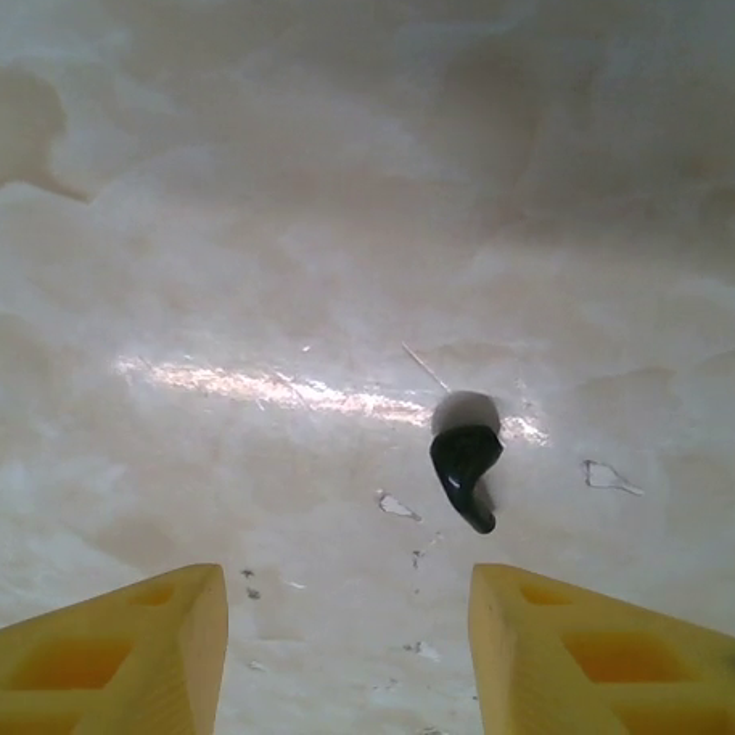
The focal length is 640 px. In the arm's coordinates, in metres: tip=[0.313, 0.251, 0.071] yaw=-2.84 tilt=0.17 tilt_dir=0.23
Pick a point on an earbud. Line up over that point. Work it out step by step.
Earbud: at (465, 460)
Going straight down, the gripper lands at: (392, 392)
Gap right in the picture ≈ 0.018 m
Gap up in the picture ≈ -0.010 m
Picture right, in the arm's axes = (cos(yaw), sin(yaw)) = (cos(-2.84), sin(-2.84)) = (-0.955, -0.297)
Picture up, in the arm's axes = (-sin(yaw), cos(yaw)) = (0.297, -0.955)
Move = gap right × picture right + gap up × picture up = 0.018 × (-0.955, -0.297) + (-0.010) × (0.297, -0.955) = (-0.020, 0.004) m
New position = tip + move = (0.313, 0.251) + (-0.020, 0.004) = (0.293, 0.255) m
Length of the move = √((-0.020)² + 0.004²) = 0.02040 m
Lined up before moving (within 0.02 m)? 0.02040 ≥ 0.02, so no
